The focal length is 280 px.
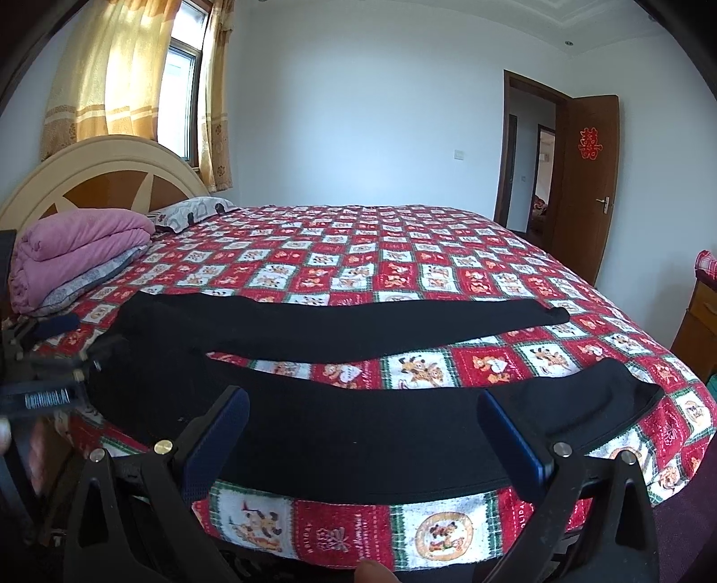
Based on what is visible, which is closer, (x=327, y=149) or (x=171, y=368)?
(x=171, y=368)

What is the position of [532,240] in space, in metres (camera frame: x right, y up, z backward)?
(2.459, 0.976, -3.327)

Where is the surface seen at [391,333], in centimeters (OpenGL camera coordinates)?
(4.4, -3.6, -39.2)

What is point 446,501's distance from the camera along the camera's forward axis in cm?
18.7

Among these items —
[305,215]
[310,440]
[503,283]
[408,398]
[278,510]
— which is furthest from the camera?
[305,215]

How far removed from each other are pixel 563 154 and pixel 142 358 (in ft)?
10.978

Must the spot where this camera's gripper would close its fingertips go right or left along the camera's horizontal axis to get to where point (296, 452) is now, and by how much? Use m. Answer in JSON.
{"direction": "left", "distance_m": 0.061}

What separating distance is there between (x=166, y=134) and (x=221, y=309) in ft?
5.655

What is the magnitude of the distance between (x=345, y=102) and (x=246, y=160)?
103.2 centimetres

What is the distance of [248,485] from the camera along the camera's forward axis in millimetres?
198

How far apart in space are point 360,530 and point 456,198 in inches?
101.69

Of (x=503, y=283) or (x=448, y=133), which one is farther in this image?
(x=448, y=133)

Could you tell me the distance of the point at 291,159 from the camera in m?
2.136

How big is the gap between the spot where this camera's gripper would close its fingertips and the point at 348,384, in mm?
191

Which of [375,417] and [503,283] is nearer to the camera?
[375,417]

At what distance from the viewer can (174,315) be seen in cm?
37.7

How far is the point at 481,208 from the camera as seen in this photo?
2313 mm

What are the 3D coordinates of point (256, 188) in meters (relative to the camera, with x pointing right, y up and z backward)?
(-0.970, 1.113, -2.247)

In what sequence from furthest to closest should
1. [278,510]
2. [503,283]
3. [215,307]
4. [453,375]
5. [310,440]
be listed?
[503,283]
[215,307]
[453,375]
[310,440]
[278,510]

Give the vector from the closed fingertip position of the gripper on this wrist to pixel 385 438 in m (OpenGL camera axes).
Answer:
(0.022, -0.085, -0.109)

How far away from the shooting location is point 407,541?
0.163 metres

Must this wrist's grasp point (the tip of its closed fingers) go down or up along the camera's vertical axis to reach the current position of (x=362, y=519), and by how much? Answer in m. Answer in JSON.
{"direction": "down", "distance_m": 0.142}

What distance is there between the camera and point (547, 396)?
240 millimetres

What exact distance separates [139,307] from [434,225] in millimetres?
1078

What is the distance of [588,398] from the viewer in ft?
0.724

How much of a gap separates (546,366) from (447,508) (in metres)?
0.223

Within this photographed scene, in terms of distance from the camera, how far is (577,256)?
2.000 metres
